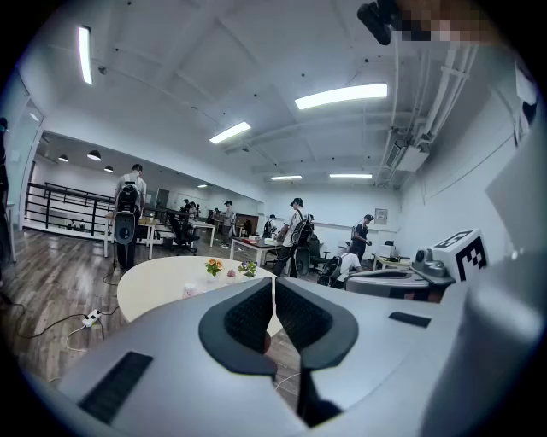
Q: distance between point x=359, y=138 and point x=208, y=121 (centimetres)?
388 centimetres
How far is point x=359, y=138 from where the picture was taken (centimetres)?
247 centimetres
For this image, is point x=231, y=191 less than 230 centimetres away from the camera?
no
Judging from the image, how far is point x=362, y=250 from point x=243, y=213 (centimetres)?
459 centimetres
So how far away from us is point x=362, y=250 in this picture (centimetres)?
286 centimetres
Is point x=210, y=167 at less than 600 centimetres from the camera?
yes
